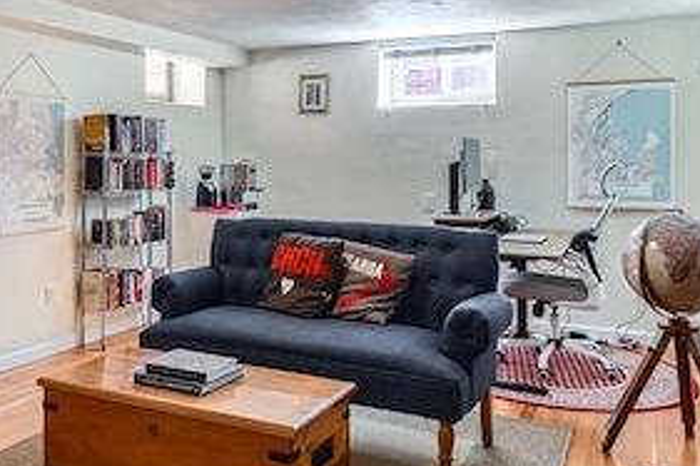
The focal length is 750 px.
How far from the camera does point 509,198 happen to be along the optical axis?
19.3 feet

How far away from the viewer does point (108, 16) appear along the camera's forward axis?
15.3 feet

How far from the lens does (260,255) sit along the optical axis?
396 centimetres

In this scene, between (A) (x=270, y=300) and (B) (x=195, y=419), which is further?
(A) (x=270, y=300)

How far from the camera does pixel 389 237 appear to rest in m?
3.81

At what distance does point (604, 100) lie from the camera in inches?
220

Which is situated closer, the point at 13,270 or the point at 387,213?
the point at 13,270

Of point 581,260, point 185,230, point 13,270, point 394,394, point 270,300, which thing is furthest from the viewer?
point 185,230

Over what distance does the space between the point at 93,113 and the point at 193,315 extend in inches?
81.7

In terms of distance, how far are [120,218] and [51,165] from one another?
0.73 m

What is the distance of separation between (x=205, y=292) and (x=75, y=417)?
130 centimetres

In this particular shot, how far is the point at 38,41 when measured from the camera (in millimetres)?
4424

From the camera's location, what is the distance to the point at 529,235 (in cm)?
536

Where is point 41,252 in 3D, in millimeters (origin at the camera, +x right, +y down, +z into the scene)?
(-1996, 137, 4601)

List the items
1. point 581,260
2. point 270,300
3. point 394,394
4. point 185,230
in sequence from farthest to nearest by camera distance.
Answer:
point 185,230
point 581,260
point 270,300
point 394,394

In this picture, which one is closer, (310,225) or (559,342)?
(310,225)

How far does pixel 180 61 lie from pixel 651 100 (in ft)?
11.5

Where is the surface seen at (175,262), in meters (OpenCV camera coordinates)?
(-1.46, 0.25, 6.11)

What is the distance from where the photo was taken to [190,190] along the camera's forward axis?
621 cm

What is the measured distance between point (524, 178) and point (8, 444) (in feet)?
13.2

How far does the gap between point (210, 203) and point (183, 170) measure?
0.38 metres

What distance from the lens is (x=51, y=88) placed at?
15.0 feet

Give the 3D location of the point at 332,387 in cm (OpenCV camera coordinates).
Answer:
(-8, 53, 271)
